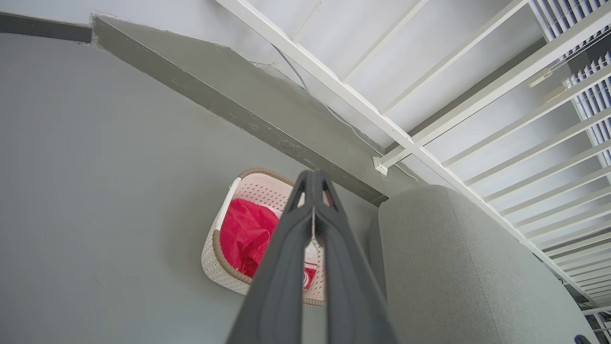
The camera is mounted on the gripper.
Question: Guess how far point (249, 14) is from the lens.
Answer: roughly 61.8 centimetres

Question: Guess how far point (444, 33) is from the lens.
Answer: roughly 84.2 centimetres

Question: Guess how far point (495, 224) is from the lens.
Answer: roughly 64.0 centimetres

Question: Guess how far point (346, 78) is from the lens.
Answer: roughly 73.3 centimetres

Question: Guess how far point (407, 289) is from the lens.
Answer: roughly 54.0 centimetres

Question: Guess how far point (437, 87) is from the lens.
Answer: roughly 98.9 centimetres

